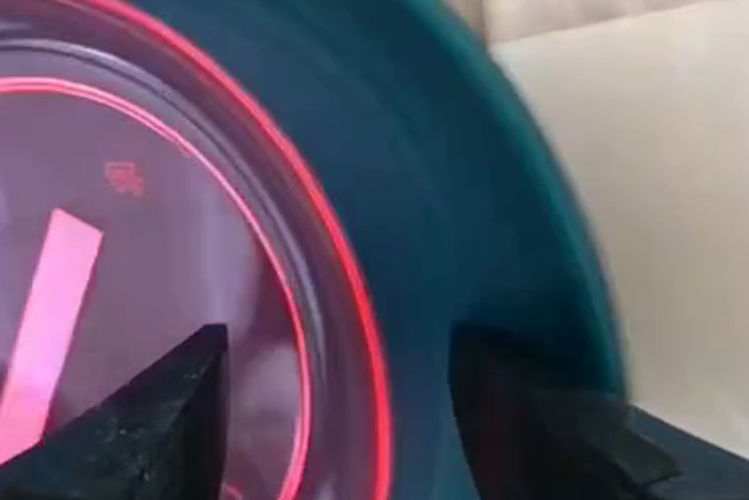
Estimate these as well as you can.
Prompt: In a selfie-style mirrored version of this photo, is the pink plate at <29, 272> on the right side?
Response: yes

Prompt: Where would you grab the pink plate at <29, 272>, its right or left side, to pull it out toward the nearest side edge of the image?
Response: left

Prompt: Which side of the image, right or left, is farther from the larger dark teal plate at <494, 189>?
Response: left

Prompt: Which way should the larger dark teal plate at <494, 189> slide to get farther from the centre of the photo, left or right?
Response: right

